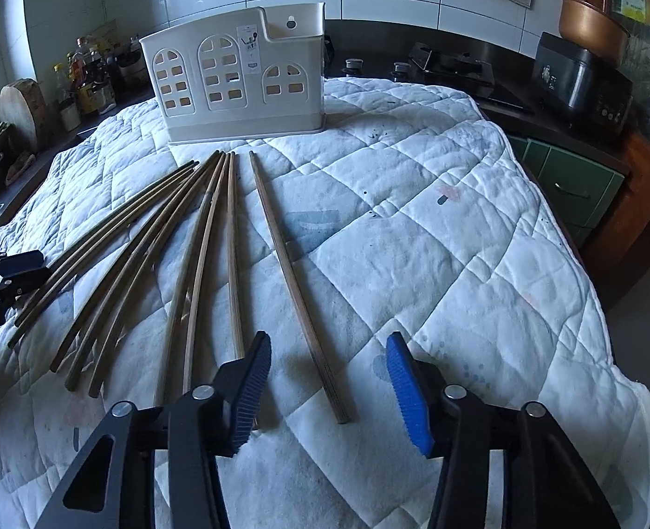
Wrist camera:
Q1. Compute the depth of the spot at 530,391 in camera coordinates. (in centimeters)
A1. 11.3

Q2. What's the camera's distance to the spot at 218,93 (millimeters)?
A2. 243

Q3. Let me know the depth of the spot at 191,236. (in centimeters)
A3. 18.7

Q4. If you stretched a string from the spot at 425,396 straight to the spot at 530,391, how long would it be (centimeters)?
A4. 9.3

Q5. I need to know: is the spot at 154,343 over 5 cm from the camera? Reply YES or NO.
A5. YES.

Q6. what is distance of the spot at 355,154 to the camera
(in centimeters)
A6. 25.1

